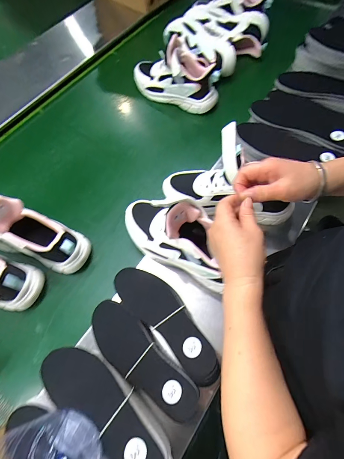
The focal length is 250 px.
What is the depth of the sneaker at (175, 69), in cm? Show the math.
Opposite edges: (140, 61), (210, 110)
Actual size across the line of sight ≈ 24.9 cm
Apparent size = √((210 - 140)² + (110 - 61)²) = 85 px
Distance = focal length × actual size / apparent size = 250 × 24.9 / 85 = 73.2 cm
